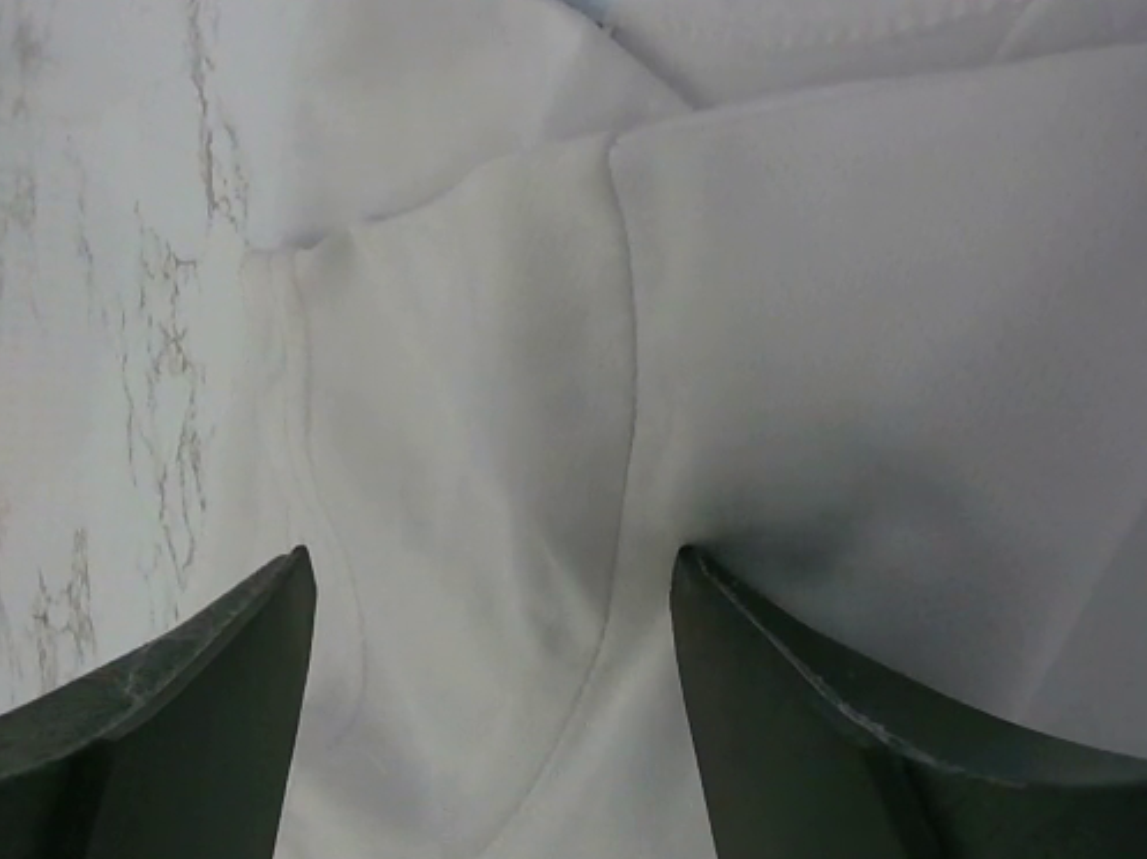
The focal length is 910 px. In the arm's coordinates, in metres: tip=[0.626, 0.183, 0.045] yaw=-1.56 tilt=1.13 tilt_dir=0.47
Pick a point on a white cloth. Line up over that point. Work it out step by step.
White cloth: at (834, 273)
Spot straight below the gripper: (575, 567)
Error right in the picture ≈ 0.050 m
Error up in the picture ≈ 0.045 m
Picture right, in the arm's axes = (cos(yaw), sin(yaw)) = (cos(-1.56), sin(-1.56)) = (0.011, -1.000)
Picture up, in the arm's axes = (-sin(yaw), cos(yaw)) = (1.000, 0.011)
Move = error right × picture right + error up × picture up = 0.050 × (0.011, -1.000) + 0.045 × (1.000, 0.011) = (0.046, -0.050) m
New position = tip + move = (0.626, 0.183) + (0.046, -0.050) = (0.672, 0.133) m
Length of the move = √(0.046² + (-0.050)²) = 0.068 m
Already lined up (within 0.02 m)? 0.068 ≥ 0.02, so no
